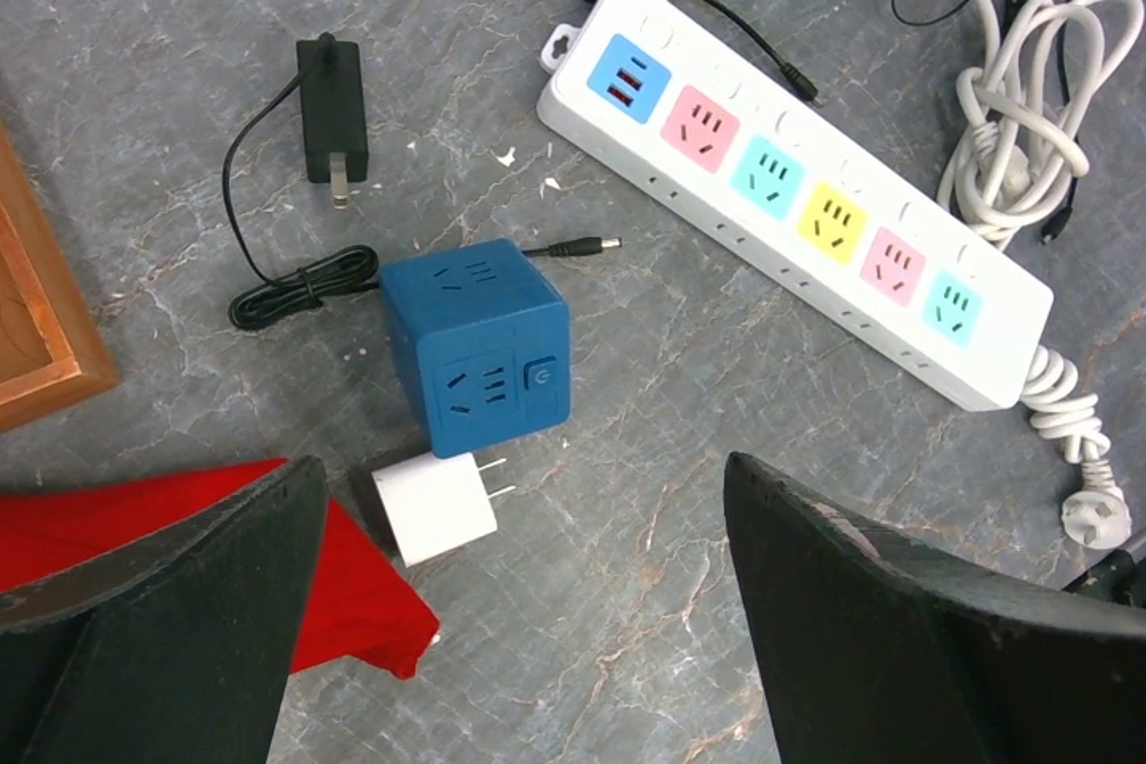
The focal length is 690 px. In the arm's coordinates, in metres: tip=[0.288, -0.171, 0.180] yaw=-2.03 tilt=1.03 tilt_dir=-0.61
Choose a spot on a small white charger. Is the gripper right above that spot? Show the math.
Small white charger: pixel (433, 494)
Going straight down, the gripper lands at: (440, 473)
Error right in the picture ≈ -0.003 m
Error up in the picture ≈ -0.008 m
Picture right, in the arm's axes = (cos(yaw), sin(yaw)) = (cos(-2.03), sin(-2.03)) = (-0.443, -0.896)
Picture up, in the arm's axes = (-sin(yaw), cos(yaw)) = (0.896, -0.443)
Move = error right × picture right + error up × picture up = -0.003 × (-0.443, -0.896) + (-0.008) × (0.896, -0.443) = (-0.006, 0.006) m
Target = tip + move = (0.288, -0.171) + (-0.006, 0.006) = (0.282, -0.165) m
Length of the move = √((-0.006)² + 0.006²) = 0.008 m
Lined up (within 0.02 m)? 0.008 < 0.02, so yes
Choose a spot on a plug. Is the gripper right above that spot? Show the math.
Plug: pixel (325, 56)
Going straight down, the gripper lands at: (440, 473)
Error right in the picture ≈ -0.051 m
Error up in the picture ≈ 0.171 m
Picture right, in the arm's axes = (cos(yaw), sin(yaw)) = (cos(-2.03), sin(-2.03)) = (-0.443, -0.896)
Picture up, in the arm's axes = (-sin(yaw), cos(yaw)) = (0.896, -0.443)
Move = error right × picture right + error up × picture up = -0.051 × (-0.443, -0.896) + 0.171 × (0.896, -0.443) = (0.176, -0.030) m
Target = tip + move = (0.288, -0.171) + (0.176, -0.030) = (0.464, -0.201) m
Length of the move = √(0.176² + (-0.030)²) = 0.179 m
Lined up (within 0.02 m)? 0.179 ≥ 0.02, so no
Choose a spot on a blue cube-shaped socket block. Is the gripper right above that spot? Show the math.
Blue cube-shaped socket block: pixel (476, 309)
Going straight down, the gripper lands at: (440, 473)
Error right in the picture ≈ 0.007 m
Error up in the picture ≈ 0.058 m
Picture right, in the arm's axes = (cos(yaw), sin(yaw)) = (cos(-2.03), sin(-2.03)) = (-0.443, -0.896)
Picture up, in the arm's axes = (-sin(yaw), cos(yaw)) = (0.896, -0.443)
Move = error right × picture right + error up × picture up = 0.007 × (-0.443, -0.896) + 0.058 × (0.896, -0.443) = (0.049, -0.032) m
Target = tip + move = (0.288, -0.171) + (0.049, -0.032) = (0.337, -0.203) m
Length of the move = √(0.049² + (-0.032)²) = 0.059 m
Lined up (within 0.02 m)? 0.059 ≥ 0.02, so no
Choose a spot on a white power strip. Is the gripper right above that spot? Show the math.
White power strip: pixel (653, 96)
Going straight down, the gripper lands at: (440, 473)
Error right in the picture ≈ 0.098 m
Error up in the picture ≈ 0.177 m
Picture right, in the arm's axes = (cos(yaw), sin(yaw)) = (cos(-2.03), sin(-2.03)) = (-0.443, -0.896)
Picture up, in the arm's axes = (-sin(yaw), cos(yaw)) = (0.896, -0.443)
Move = error right × picture right + error up × picture up = 0.098 × (-0.443, -0.896) + 0.177 × (0.896, -0.443) = (0.115, -0.166) m
Target = tip + move = (0.288, -0.171) + (0.115, -0.166) = (0.403, -0.337) m
Length of the move = √(0.115² + (-0.166)²) = 0.202 m
Lined up (within 0.02 m)? 0.202 ≥ 0.02, so no
